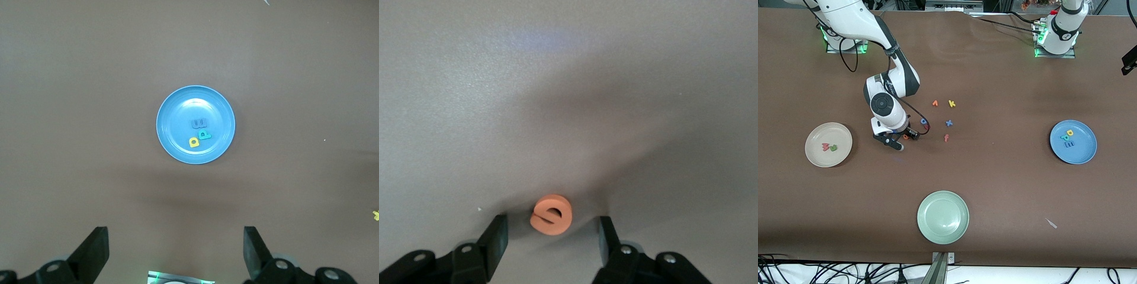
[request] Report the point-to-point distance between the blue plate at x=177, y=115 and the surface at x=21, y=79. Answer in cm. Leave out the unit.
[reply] 43.1
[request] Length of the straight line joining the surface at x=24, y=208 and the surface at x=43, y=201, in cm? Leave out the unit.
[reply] 6.5
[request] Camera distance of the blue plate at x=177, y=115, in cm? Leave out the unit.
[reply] 59.4
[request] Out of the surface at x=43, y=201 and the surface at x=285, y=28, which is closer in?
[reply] surface at x=285, y=28
